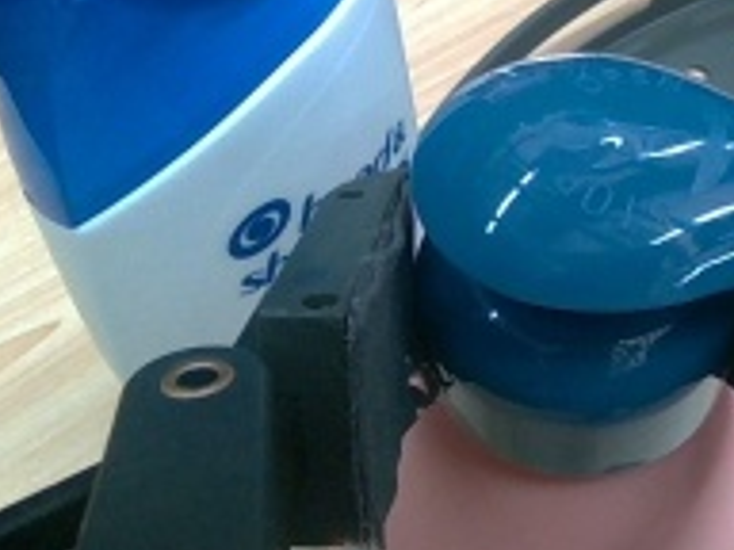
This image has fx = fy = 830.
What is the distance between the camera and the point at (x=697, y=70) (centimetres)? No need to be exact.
28 cm.
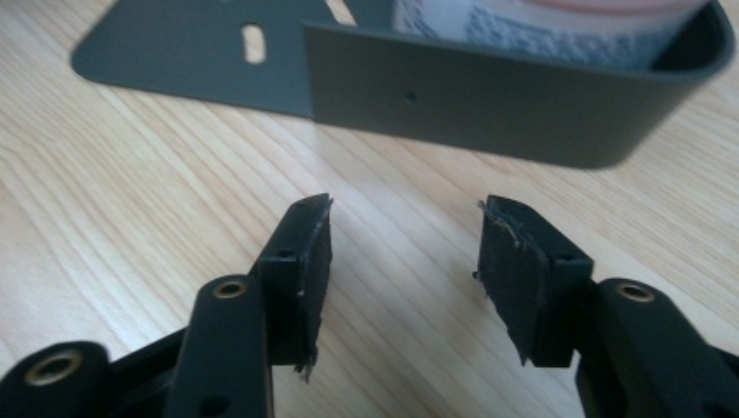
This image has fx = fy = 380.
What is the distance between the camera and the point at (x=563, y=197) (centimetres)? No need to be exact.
13 cm.
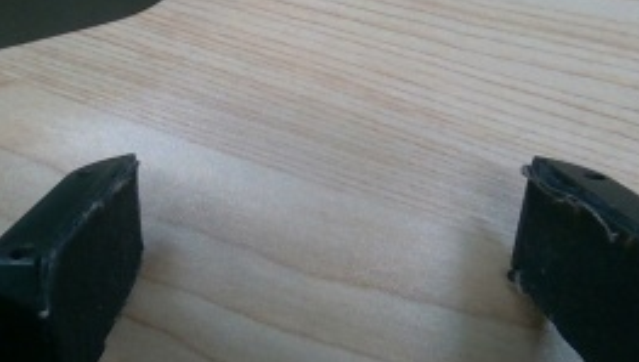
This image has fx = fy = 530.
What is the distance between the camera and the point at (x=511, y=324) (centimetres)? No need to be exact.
10 cm.
